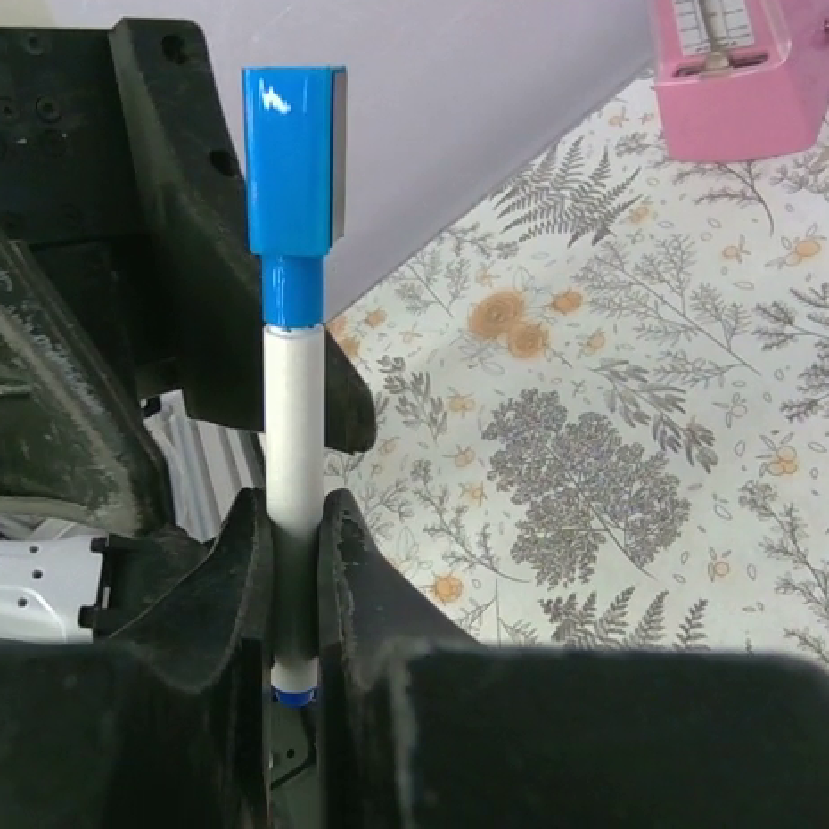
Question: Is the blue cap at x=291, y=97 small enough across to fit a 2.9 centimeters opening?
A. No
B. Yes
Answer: B

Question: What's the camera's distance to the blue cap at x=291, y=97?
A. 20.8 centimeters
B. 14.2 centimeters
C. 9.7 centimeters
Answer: C

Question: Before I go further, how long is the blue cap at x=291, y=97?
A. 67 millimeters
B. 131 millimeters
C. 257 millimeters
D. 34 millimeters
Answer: D

